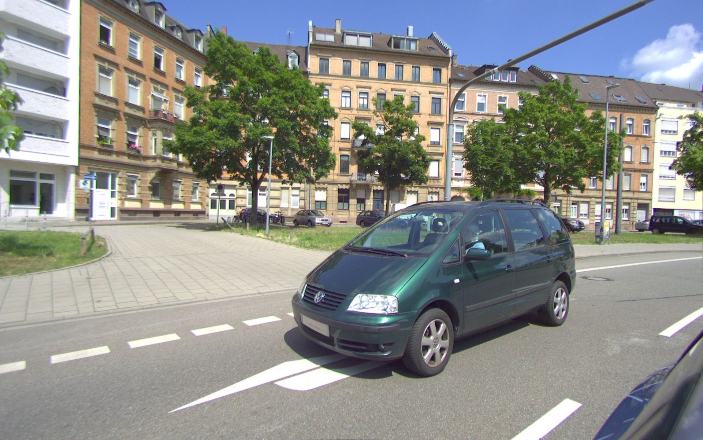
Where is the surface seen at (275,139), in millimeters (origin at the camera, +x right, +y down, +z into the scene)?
(-4036, -4149, 20437)

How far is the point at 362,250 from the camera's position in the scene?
4.45m

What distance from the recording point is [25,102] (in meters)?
9.22

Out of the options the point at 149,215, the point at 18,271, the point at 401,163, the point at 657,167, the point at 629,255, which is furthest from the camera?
the point at 657,167

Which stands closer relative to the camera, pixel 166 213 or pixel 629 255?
pixel 629 255

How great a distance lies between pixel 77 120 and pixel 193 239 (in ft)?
56.5

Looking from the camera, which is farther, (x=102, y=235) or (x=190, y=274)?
(x=102, y=235)

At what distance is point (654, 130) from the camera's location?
44.8 metres

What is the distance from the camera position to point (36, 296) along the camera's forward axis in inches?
240

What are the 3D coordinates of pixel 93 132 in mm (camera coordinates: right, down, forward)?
(-18615, -5903, 26703)

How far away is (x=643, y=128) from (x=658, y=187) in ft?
23.9

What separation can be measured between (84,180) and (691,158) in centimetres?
4342

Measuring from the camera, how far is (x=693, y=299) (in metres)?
7.03

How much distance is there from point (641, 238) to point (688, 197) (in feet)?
104

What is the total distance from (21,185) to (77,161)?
657cm

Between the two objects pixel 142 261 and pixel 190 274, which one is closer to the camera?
pixel 190 274

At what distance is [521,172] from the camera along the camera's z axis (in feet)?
81.2

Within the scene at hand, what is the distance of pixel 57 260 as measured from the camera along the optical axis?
365 inches

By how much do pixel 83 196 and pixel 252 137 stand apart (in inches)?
603

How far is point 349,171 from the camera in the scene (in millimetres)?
39943

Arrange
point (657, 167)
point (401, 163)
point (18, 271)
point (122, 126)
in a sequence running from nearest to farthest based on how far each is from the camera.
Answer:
1. point (18, 271)
2. point (401, 163)
3. point (122, 126)
4. point (657, 167)

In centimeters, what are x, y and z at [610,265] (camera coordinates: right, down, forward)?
(923, 167, 1270)

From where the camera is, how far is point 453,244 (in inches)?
150
